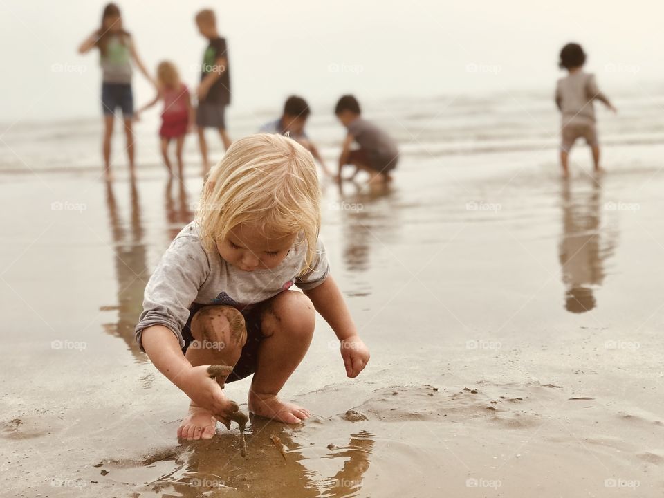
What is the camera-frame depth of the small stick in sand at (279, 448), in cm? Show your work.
Edge pixels: (271, 435), (286, 460)
Actual size across the view ≈ 8.6 cm
Apparent size = √((286 − 271)² + (460 − 435)²) = 29 px
Focal length ≈ 830 px
Distance from the camera = focal length × actual size ÷ apparent size = 830 × 8.6 ÷ 29 = 246.1 cm
